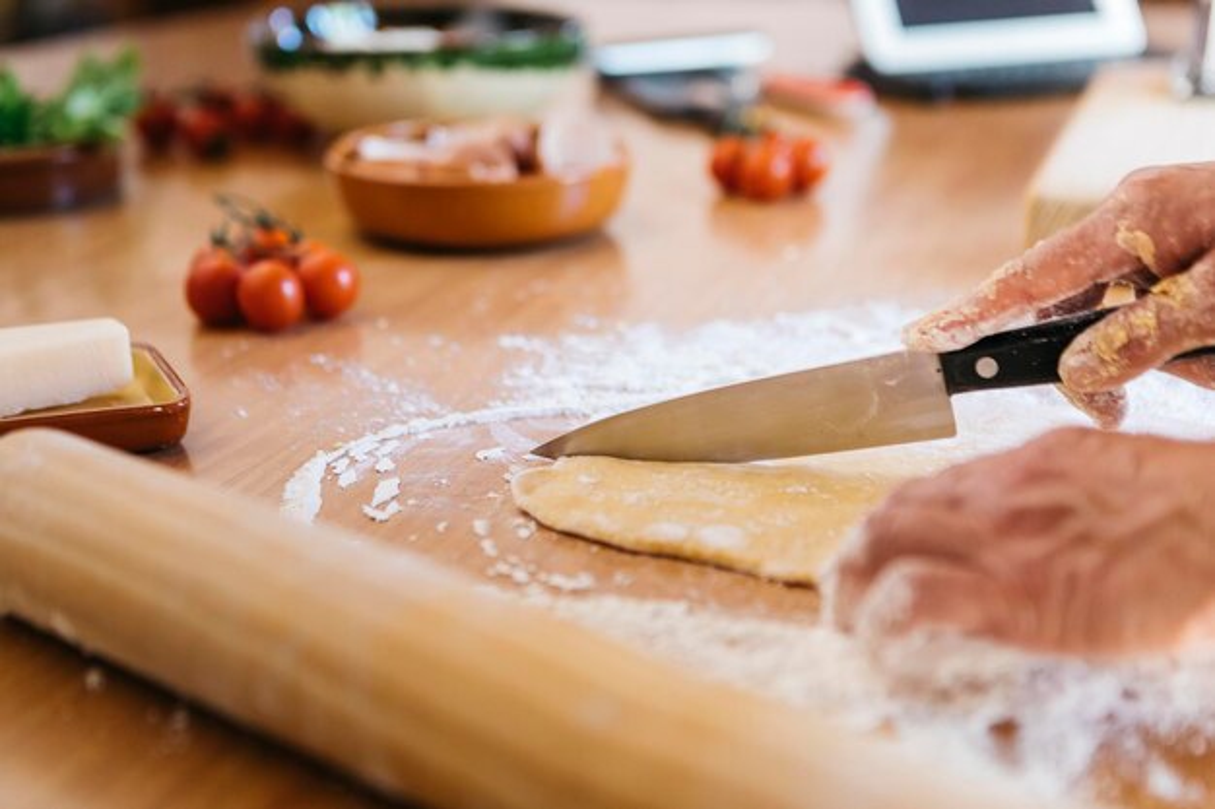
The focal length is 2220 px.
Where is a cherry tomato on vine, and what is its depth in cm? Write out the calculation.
Location: (214, 286)
Edge pixels: (212, 247), (216, 324)
Size in pixels = √((216 − 212)² + (324 − 247)²) = 77 px
True size ≈ 3.7 cm
Depth = focal length × true size ÷ size in pixels = 2220 × 3.7 ÷ 77 = 106.7 cm
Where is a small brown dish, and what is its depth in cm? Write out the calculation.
Location: (472, 204)
Edge pixels: (344, 196), (616, 208)
Size in pixels = √((616 − 344)² + (208 − 196)²) = 272 px
True size ≈ 14.2 cm
Depth = focal length × true size ÷ size in pixels = 2220 × 14.2 ÷ 272 = 115.9 cm
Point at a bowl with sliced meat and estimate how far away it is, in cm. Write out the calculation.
Location: (482, 179)
Edge pixels: (338, 183), (625, 175)
Size in pixels = √((625 − 338)² + (183 − 175)²) = 287 px
True size ≈ 15.1 cm
Depth = focal length × true size ÷ size in pixels = 2220 × 15.1 ÷ 287 = 116.8 cm
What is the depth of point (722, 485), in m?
0.887
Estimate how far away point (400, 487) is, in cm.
90.7
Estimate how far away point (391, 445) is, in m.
0.941
